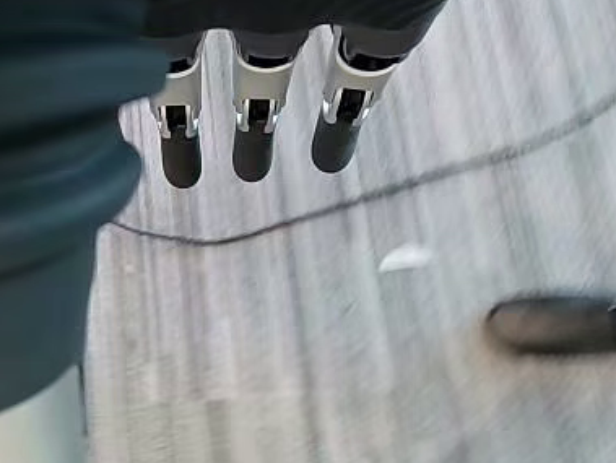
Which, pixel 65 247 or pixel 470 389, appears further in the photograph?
pixel 470 389

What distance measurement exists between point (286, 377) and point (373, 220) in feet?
0.696

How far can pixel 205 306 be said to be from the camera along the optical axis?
0.622m

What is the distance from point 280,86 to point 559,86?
0.518 meters

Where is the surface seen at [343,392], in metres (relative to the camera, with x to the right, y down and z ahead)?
(0.038, 0.183, 0.580)

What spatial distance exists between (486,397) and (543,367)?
62 millimetres

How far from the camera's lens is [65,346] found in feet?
0.207

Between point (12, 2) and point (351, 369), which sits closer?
point (12, 2)

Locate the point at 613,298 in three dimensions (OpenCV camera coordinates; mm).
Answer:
(290, 64, 538)

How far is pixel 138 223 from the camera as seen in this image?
657 millimetres

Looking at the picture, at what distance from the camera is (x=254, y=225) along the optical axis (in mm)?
621

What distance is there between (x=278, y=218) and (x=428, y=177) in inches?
7.01

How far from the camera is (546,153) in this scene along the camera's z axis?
574 millimetres

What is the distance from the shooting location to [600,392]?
541 mm

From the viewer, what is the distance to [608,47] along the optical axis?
1.884 feet

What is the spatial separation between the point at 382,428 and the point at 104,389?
1.186 ft

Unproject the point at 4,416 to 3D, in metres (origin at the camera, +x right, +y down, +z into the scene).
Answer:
(-0.039, 0.024, 0.059)

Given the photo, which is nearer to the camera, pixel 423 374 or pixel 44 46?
pixel 44 46

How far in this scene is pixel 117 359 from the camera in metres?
0.640

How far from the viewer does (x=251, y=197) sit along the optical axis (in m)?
0.626

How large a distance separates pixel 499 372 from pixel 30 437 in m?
0.559
